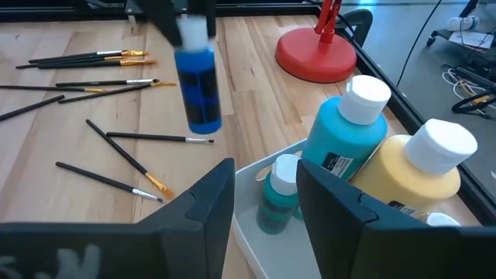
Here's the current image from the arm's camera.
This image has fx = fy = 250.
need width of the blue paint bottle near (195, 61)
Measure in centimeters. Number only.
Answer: 2.9
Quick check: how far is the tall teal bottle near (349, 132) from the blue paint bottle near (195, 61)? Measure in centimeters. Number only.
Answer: 12.7
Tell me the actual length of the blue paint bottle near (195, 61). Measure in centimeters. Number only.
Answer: 9.7
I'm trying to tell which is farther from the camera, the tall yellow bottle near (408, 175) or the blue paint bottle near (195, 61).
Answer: blue paint bottle
